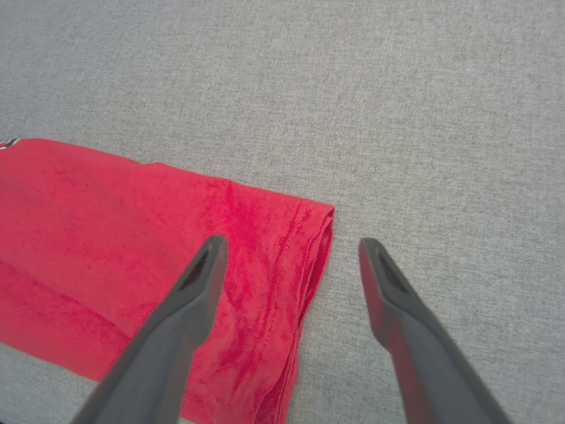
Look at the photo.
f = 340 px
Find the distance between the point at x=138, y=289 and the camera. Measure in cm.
Roughly 18.9cm
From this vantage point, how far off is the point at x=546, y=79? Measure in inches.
Roughly 7.5in
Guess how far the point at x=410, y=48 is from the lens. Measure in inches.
Roughly 8.4in
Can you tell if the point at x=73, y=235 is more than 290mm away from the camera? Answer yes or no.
No
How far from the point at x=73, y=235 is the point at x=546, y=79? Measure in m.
Roughly 0.301m
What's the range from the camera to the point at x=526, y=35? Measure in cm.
Roughly 20.2cm
